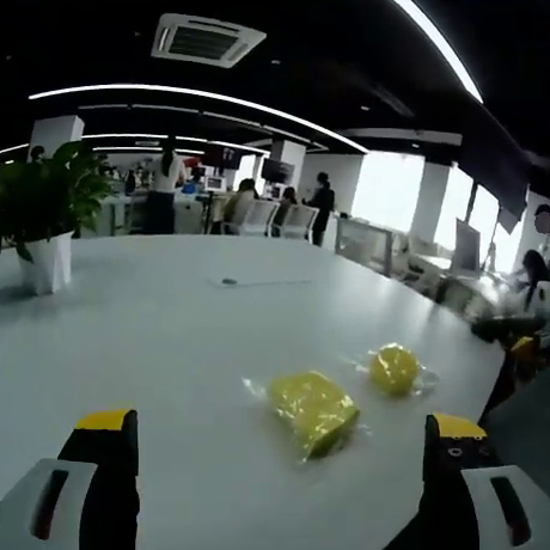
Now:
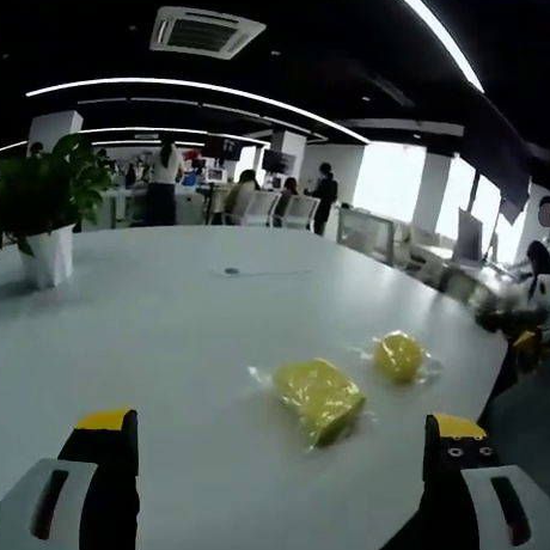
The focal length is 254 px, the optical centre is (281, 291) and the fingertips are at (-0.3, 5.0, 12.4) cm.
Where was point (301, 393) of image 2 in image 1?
[294, 406]
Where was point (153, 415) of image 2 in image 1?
[151, 419]
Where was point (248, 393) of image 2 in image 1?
[243, 405]
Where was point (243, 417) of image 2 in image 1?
[238, 428]
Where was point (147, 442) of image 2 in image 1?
[146, 445]
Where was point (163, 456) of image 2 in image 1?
[159, 463]
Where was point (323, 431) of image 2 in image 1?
[316, 443]
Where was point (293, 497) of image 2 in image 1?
[286, 508]
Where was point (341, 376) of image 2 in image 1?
[335, 389]
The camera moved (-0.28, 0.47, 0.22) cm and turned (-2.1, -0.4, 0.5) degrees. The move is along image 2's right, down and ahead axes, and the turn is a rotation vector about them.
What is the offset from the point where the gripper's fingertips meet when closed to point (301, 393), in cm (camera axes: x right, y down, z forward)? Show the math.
Same point in image 1: (294, 406)
Lens distortion: small
With the camera's turn undone = (294, 406) rotated by (2.1, 0.4, -0.5) degrees = (297, 395)
Parallax in x = 297 - 301 = -4 px, too small to triangulate
Depth by eye: about 24.3 cm
Right of the camera: about 2.0 cm
Down from the camera: about 10.4 cm
Offset = (right, down, depth) - fingertips = (2.0, 10.4, 24.3) - (-0.3, 5.0, 12.4) = (2.3, 5.4, 11.9) cm
Between the fingers? no
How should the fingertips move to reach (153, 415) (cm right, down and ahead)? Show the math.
Same point in image 1: (151, 419)
Lens distortion: too large to triangulate
Depth by eye: about 21.2 cm
Right of the camera: about -13.0 cm
Down from the camera: about 12.6 cm
Offset = (right, down, depth) - fingertips = (-13.0, 12.6, 21.2) - (-0.3, 5.0, 12.4) = (-12.7, 7.6, 8.8) cm
Between the fingers? no
